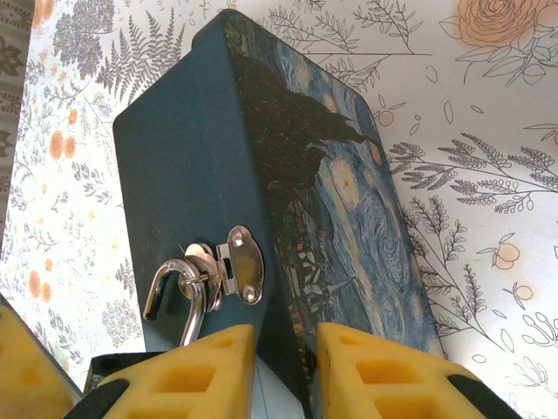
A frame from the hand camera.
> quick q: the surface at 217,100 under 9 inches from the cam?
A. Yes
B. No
A. Yes
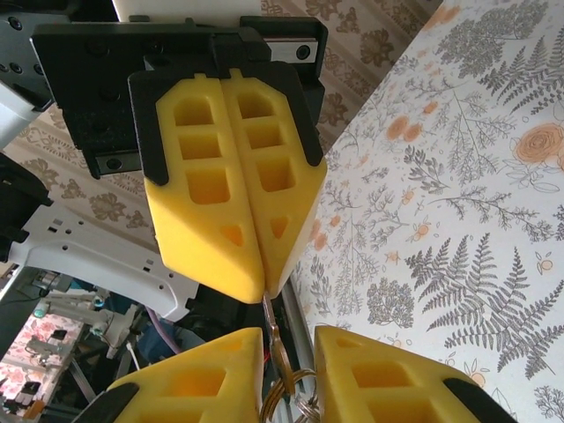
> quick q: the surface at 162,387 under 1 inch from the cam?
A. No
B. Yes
A. No
